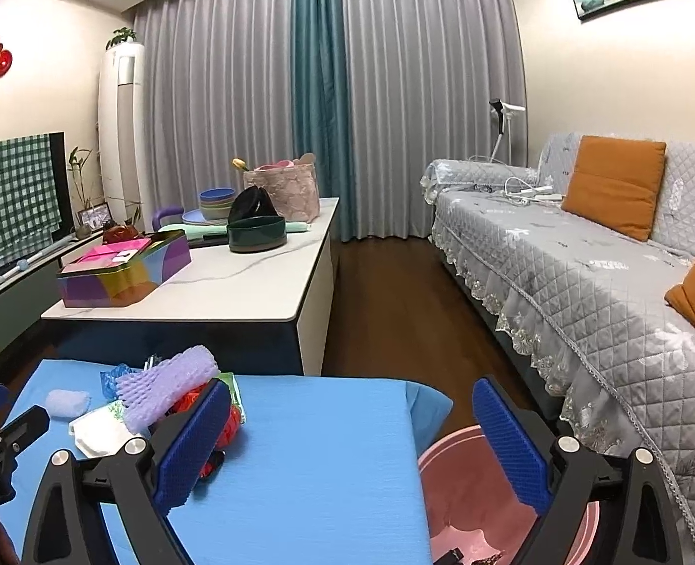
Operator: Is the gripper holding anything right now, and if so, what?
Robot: No, the gripper's jaws look open with nothing held between them.
Operator: Relative to the camera, is the surface at [159, 138] nearer than the pink bin near [457, 492]? True or false?
Robot: false
Operator: How far is the grey sofa near [578, 279] from where the picture was taken?
Robot: 19.2 in
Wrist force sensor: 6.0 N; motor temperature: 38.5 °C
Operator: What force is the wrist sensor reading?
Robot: 6.0 N
Operator: In this picture, how far from the camera is the surface at [356, 226]?
Robot: 86.4 in
Operator: What's the z-distance of the surface at [288, 105] from the camera?
Robot: 74.1 in
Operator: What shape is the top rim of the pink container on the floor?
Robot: Its rim is round.
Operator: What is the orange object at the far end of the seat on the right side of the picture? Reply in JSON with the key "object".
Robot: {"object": "cushion"}
